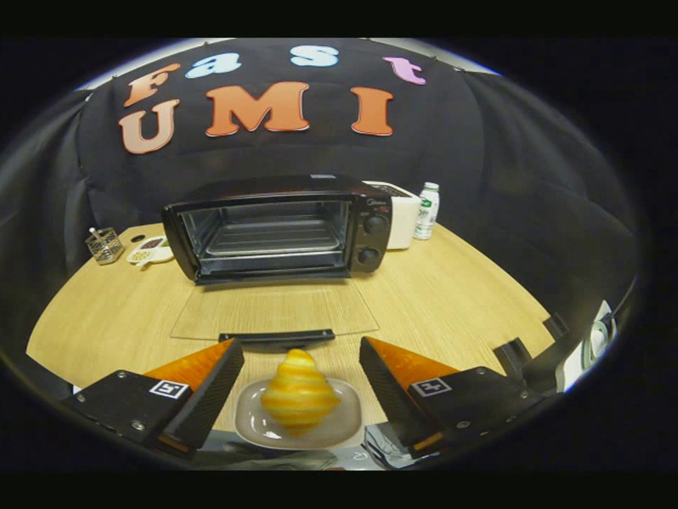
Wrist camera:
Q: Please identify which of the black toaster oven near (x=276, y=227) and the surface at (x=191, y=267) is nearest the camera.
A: surface at (x=191, y=267)
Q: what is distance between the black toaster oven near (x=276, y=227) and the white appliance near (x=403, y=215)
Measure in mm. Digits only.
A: 305
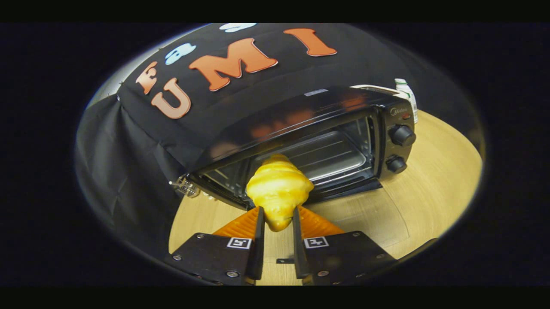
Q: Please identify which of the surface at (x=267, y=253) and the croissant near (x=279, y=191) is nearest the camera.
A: croissant near (x=279, y=191)
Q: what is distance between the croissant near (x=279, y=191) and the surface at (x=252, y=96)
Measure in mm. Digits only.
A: 600
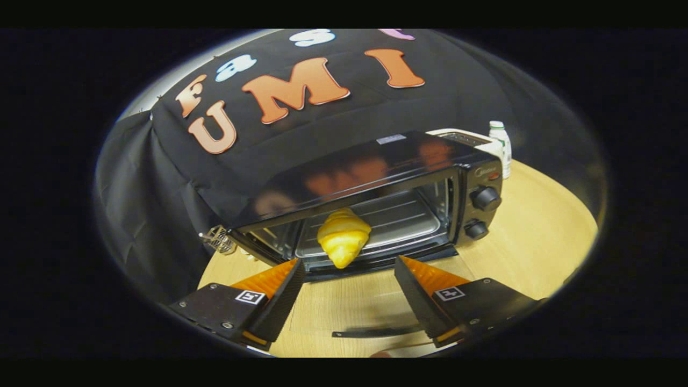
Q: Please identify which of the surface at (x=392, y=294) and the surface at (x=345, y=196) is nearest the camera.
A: surface at (x=345, y=196)
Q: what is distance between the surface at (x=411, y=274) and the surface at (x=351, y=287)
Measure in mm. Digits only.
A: 148
